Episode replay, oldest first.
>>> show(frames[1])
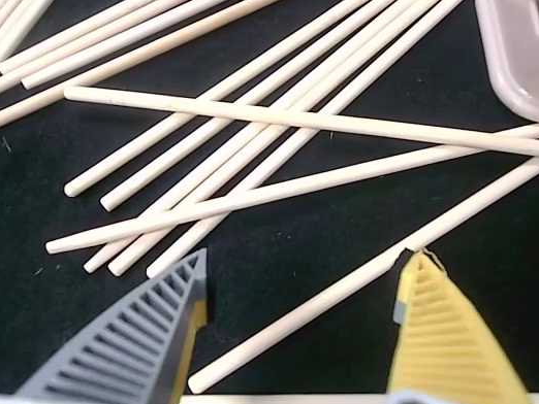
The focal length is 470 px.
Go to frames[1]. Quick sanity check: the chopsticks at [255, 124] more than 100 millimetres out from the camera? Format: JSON {"answer": true}
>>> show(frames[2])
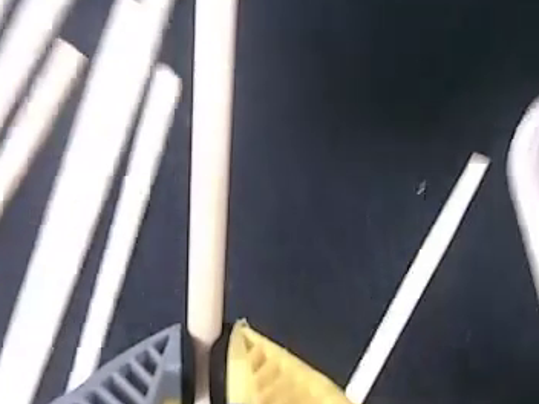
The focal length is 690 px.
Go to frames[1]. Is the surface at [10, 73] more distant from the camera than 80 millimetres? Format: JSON {"answer": true}
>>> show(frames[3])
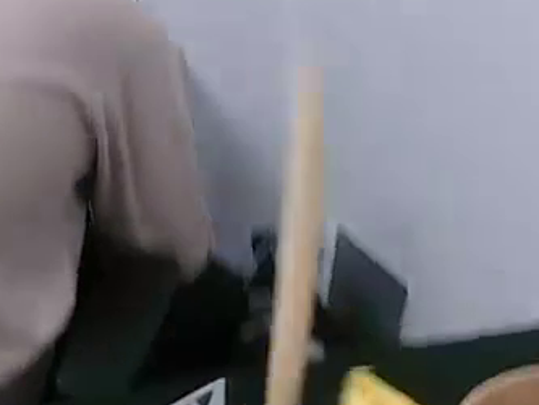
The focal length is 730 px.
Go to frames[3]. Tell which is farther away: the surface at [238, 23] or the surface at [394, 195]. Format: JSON {"answer": "surface at [238, 23]"}
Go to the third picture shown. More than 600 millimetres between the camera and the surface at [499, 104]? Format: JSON {"answer": true}
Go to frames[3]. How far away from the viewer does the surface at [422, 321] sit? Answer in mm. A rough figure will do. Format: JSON {"answer_mm": 1056}
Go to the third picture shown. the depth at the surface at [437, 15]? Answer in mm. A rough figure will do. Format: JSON {"answer_mm": 957}
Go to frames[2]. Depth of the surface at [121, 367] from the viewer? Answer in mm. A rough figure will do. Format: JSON {"answer_mm": 115}
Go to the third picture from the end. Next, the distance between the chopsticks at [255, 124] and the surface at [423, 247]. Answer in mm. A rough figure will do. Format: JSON {"answer_mm": 76}
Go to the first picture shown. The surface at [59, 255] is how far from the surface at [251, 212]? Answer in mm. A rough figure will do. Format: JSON {"answer_mm": 73}
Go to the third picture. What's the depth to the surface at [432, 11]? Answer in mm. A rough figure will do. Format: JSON {"answer_mm": 968}
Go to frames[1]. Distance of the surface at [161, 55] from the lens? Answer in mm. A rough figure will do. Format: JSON {"answer_mm": 191}
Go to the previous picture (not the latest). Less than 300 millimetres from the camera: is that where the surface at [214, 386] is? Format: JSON {"answer": true}
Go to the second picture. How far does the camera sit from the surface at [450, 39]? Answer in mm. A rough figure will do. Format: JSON {"answer_mm": 155}
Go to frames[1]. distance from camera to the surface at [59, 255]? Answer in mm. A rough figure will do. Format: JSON {"answer_mm": 169}
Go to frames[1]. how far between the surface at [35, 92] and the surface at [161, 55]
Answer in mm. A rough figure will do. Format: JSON {"answer_mm": 54}
